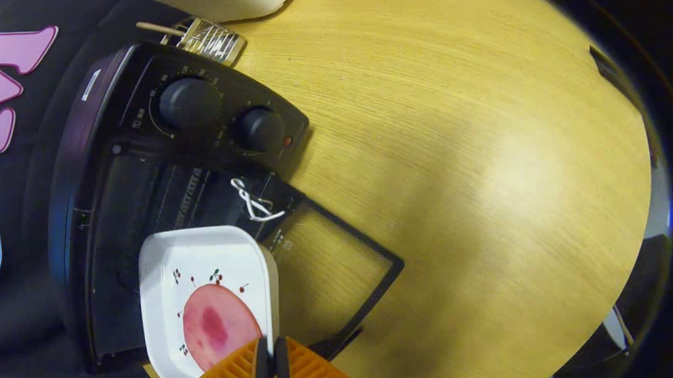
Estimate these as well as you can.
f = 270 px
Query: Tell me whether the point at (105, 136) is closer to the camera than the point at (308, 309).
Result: Yes.
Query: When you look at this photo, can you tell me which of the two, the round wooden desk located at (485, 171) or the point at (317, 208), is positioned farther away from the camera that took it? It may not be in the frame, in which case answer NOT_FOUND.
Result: The point at (317, 208).
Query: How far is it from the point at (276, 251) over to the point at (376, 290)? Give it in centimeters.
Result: About 11.5 cm.
